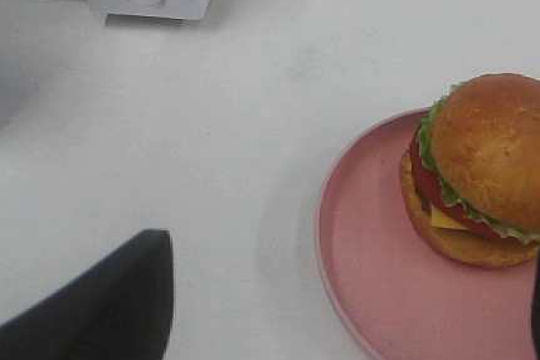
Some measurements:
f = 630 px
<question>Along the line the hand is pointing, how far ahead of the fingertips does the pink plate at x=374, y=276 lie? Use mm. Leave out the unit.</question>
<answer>206</answer>
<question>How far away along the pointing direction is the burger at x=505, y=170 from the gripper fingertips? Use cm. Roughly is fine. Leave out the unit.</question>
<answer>19</answer>
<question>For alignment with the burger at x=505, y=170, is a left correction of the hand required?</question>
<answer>no</answer>
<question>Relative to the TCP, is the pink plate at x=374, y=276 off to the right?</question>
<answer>yes</answer>
